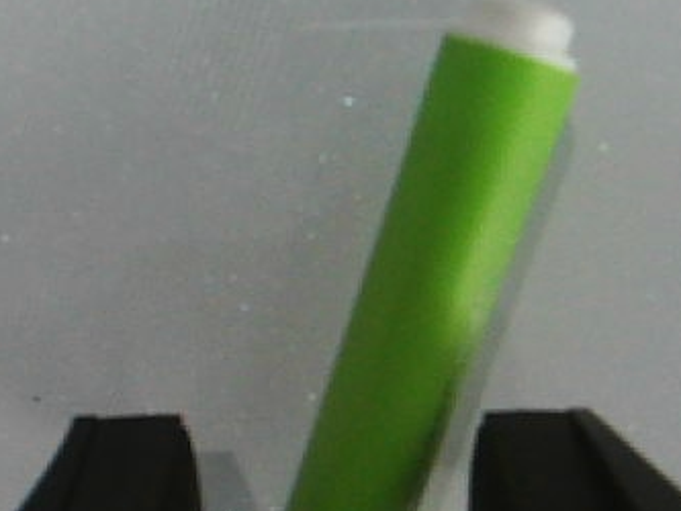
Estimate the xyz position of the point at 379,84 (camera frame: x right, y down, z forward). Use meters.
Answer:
(0.005, -0.021, 0.122)

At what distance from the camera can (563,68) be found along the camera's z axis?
0.343 ft

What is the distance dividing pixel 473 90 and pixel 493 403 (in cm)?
4.3

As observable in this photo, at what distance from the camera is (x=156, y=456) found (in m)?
0.101

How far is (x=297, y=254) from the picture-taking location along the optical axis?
12.6cm

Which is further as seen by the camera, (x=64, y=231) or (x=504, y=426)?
(x=64, y=231)

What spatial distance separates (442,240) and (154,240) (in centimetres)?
4.0

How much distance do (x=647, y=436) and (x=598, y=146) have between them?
36 mm

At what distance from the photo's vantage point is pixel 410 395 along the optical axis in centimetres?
11.1

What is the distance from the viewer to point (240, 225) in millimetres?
126

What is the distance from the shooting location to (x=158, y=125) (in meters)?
0.125

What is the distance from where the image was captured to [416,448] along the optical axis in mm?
114

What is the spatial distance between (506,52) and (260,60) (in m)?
0.033

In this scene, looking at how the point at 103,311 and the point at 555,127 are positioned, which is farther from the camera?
the point at 103,311

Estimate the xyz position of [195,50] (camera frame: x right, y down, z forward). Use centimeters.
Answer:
(-1.8, -2.5, 12.3)

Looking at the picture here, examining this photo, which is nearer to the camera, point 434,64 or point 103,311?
point 434,64

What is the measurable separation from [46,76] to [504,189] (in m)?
0.059

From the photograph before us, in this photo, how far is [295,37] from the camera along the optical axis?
4.79 inches

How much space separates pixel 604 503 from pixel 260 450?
0.162ft

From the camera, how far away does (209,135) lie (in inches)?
4.91

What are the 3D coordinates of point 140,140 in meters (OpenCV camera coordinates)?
(-0.025, -0.015, 0.126)
